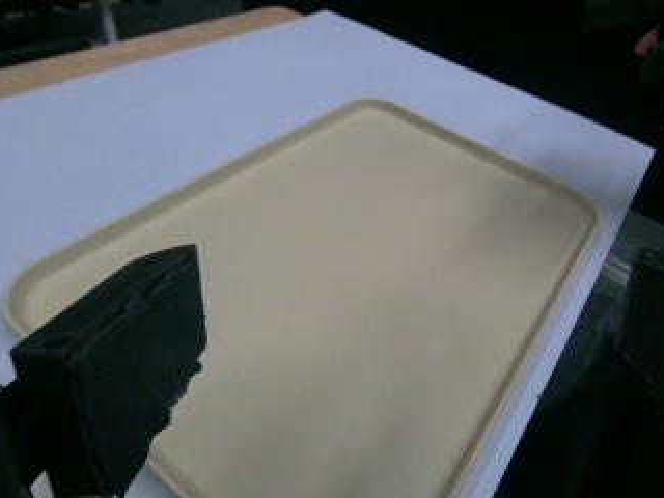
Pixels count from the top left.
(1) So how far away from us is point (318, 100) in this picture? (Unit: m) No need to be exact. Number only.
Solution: 0.49
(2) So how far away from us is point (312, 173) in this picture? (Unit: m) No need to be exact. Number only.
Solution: 0.39
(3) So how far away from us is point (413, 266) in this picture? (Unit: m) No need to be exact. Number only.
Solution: 0.32
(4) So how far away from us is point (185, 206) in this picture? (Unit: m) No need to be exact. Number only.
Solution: 0.35
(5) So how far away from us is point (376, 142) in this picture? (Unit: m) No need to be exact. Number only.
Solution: 0.44
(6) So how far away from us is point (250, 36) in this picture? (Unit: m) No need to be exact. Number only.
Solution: 0.60
